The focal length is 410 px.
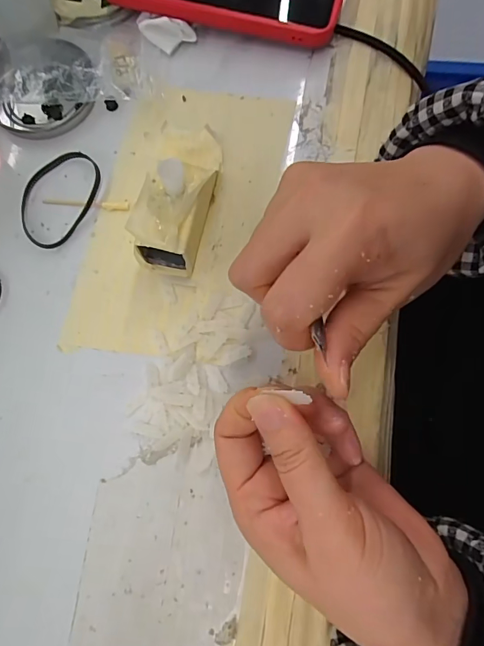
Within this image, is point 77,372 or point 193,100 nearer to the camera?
point 77,372

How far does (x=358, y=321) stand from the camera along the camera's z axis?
16.7 cm

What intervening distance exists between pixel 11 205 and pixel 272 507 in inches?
9.93

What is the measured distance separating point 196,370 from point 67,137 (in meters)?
0.19

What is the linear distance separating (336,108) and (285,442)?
241 millimetres

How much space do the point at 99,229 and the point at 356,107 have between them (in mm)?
194

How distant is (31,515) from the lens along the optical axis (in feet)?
0.73

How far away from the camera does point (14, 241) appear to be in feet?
0.88

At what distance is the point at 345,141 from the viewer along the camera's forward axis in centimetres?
28.6

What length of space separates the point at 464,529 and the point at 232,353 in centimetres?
14.6

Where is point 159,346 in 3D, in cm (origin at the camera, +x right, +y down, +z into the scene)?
(-5.0, 1.4, 24.7)

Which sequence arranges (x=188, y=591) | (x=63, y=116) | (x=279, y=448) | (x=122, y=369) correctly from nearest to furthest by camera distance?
1. (x=279, y=448)
2. (x=188, y=591)
3. (x=122, y=369)
4. (x=63, y=116)

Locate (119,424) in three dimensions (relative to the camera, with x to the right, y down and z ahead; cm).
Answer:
(-7.2, 5.9, 23.6)

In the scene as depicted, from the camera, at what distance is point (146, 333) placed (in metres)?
0.25

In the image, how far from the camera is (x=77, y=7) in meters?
0.32

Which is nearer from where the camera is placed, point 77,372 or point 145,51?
point 77,372

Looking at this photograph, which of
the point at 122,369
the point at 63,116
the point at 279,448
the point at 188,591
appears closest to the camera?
the point at 279,448

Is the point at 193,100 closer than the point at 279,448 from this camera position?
No

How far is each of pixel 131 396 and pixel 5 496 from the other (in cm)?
8.9

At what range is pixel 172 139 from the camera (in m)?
0.25

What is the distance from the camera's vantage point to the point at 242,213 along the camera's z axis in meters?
0.27

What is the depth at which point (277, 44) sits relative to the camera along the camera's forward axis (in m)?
0.31

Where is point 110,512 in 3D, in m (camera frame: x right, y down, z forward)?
(-0.073, 0.105, 0.222)
